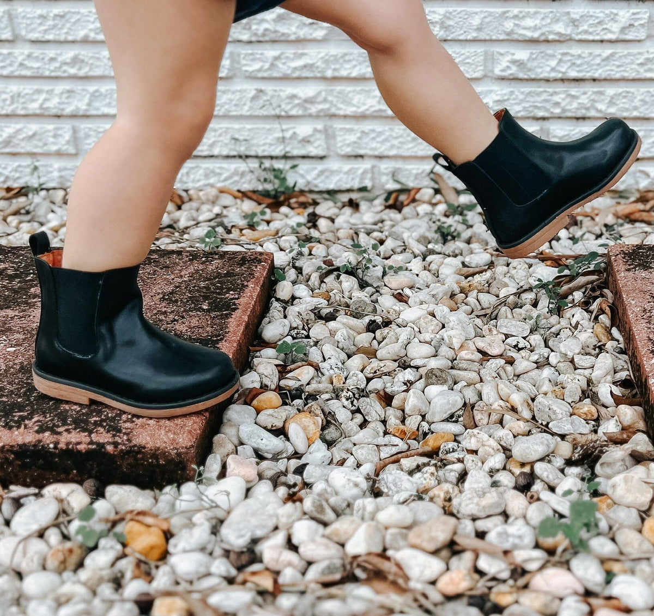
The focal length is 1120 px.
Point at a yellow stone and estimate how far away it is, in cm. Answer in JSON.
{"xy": [146, 540], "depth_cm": 77.1}
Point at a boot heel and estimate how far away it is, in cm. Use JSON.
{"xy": [60, 390], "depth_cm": 88.3}
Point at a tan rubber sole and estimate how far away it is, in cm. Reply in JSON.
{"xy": [136, 410], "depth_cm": 87.0}
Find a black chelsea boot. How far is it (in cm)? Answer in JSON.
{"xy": [117, 345], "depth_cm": 86.3}
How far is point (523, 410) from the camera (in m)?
0.929
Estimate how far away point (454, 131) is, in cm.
94.6
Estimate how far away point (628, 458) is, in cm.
86.3
